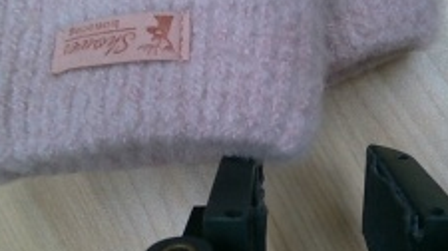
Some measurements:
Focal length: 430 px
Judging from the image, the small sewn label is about 2.8 centimetres long.
